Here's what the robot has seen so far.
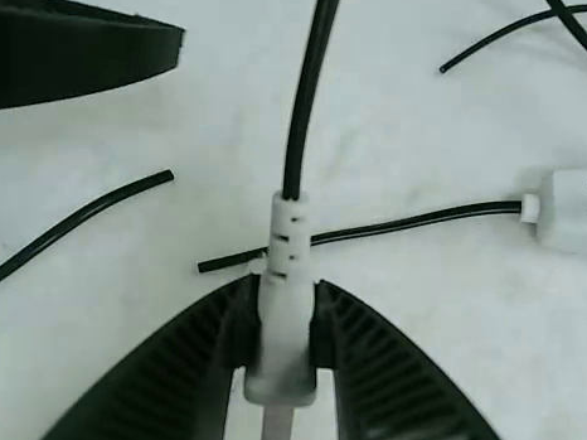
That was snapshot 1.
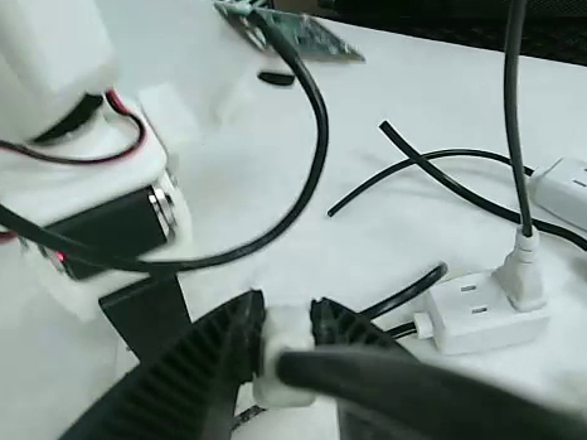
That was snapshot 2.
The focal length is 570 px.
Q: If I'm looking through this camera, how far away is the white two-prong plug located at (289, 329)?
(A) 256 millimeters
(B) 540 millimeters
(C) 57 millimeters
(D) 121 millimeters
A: (D) 121 millimeters
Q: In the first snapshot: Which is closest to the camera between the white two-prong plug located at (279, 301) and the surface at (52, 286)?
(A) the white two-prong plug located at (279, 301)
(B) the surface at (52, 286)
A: (A) the white two-prong plug located at (279, 301)
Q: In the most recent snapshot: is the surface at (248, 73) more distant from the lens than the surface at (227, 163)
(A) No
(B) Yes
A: (B) Yes
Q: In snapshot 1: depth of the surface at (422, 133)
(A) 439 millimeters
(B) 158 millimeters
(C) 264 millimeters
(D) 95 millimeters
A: (C) 264 millimeters
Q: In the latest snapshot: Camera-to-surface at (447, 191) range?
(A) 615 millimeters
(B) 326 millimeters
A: (B) 326 millimeters
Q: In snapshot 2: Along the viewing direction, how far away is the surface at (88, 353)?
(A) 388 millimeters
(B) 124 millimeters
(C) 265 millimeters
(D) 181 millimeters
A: (C) 265 millimeters
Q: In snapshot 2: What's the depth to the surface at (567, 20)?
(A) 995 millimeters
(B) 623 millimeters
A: (B) 623 millimeters
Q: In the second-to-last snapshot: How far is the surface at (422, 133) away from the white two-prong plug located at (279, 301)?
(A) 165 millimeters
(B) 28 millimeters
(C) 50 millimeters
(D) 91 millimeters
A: (A) 165 millimeters
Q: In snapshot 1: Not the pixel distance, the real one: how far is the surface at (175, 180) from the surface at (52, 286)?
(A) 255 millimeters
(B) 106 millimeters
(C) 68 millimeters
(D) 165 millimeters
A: (C) 68 millimeters
